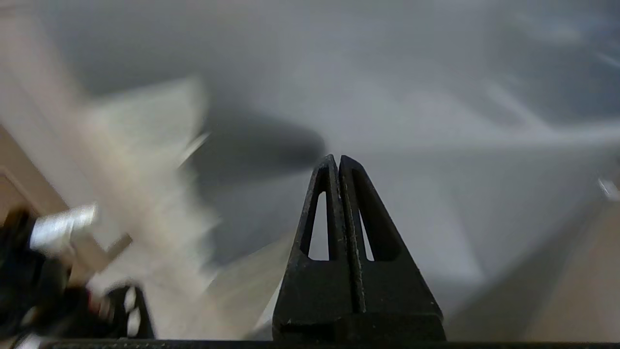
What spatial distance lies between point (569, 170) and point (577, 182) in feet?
0.084

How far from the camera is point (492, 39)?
424 millimetres

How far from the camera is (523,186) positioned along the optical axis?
53.8 centimetres

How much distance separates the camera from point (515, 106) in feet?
1.529

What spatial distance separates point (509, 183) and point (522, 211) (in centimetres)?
6.8

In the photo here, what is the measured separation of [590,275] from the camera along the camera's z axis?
684 millimetres

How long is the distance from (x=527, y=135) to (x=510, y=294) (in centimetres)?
41.7

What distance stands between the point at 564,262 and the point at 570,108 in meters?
0.332

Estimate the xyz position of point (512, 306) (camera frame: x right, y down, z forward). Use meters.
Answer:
(0.468, 0.308, 0.731)

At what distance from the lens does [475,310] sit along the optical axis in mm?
775

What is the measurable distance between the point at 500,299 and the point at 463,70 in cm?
56.2

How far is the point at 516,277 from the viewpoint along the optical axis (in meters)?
0.673

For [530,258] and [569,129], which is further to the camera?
[530,258]

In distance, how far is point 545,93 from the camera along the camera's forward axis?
17.42 inches

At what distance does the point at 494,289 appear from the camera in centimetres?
71.7

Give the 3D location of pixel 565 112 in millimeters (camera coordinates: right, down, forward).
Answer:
(361, -87, 448)

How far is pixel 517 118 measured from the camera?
0.475m

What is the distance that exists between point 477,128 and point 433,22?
7.15 inches

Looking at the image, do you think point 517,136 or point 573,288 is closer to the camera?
point 517,136

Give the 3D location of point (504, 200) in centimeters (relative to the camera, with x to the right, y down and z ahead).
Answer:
(34.8, 4.7, 56.8)
